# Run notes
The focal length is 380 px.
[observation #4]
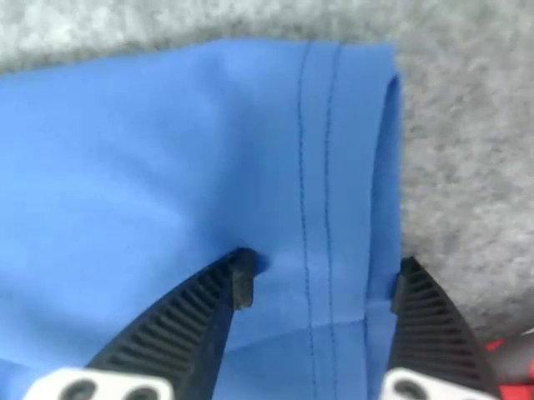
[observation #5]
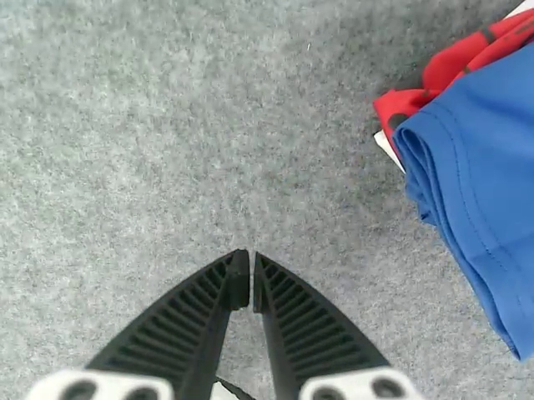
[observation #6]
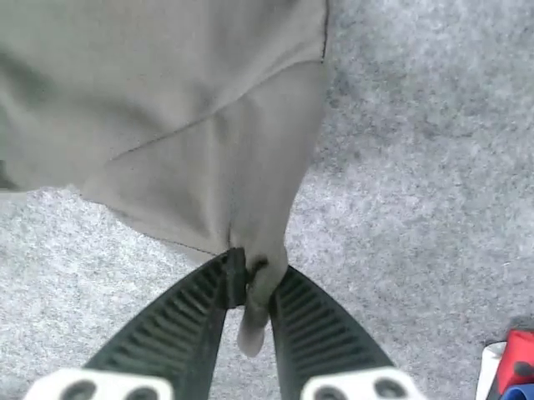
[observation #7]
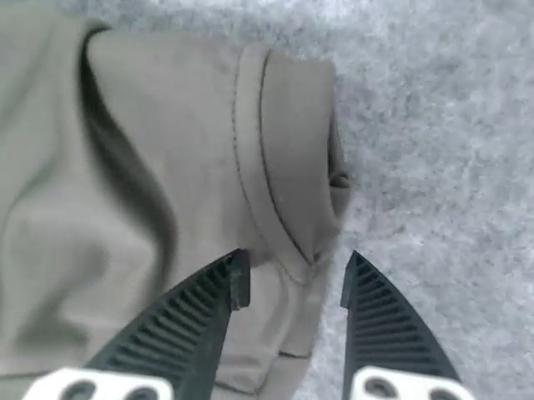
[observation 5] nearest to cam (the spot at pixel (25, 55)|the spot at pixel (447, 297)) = The spot at pixel (25, 55)
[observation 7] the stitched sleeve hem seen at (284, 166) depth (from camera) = 11.5 cm
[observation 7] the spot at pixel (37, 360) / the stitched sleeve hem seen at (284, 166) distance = 11.3 cm
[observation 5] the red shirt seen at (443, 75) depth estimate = 19.4 cm
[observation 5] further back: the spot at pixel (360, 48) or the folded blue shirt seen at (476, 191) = The spot at pixel (360, 48)
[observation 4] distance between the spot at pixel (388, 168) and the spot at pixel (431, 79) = 2.3 cm
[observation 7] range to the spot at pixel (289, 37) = 12.6 cm
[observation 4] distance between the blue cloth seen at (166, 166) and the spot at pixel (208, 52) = 3.1 cm
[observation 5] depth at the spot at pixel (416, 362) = 27.5 cm
